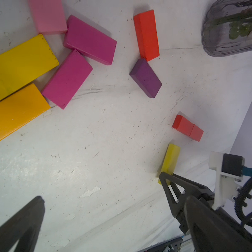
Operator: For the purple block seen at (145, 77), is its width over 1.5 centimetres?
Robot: yes
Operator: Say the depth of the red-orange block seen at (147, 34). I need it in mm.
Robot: roughly 203 millimetres
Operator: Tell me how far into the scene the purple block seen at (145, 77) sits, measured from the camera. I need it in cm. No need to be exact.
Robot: roughly 22 centimetres
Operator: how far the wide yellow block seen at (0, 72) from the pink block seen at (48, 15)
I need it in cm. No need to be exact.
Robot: roughly 7 centimetres
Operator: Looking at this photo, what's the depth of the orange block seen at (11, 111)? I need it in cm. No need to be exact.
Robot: roughly 14 centimetres
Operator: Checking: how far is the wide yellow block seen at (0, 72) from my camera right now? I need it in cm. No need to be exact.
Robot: roughly 13 centimetres
